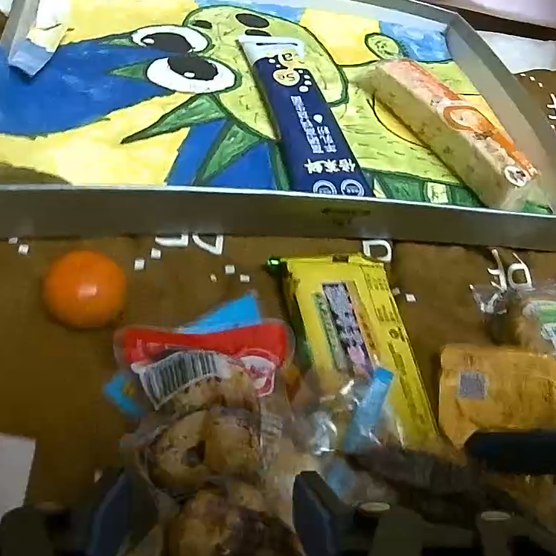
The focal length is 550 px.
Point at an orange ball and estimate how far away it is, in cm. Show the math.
Location: (83, 288)
Edges: (41, 289), (127, 289)
Span in the image = 127 - 41 = 86 px
Actual span: about 3.4 cm
Depth = focal length * actual span / span in the image = 550 * 3.4 / 86 = 21.7 cm
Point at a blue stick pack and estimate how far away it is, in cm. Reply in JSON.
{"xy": [304, 130], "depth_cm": 28.3}
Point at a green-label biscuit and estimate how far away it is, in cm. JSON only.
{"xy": [551, 332], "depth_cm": 22.5}
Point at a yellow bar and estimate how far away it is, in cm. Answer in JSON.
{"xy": [356, 332], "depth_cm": 22.4}
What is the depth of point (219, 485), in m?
0.145
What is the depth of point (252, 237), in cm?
25.7
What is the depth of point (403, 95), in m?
0.306
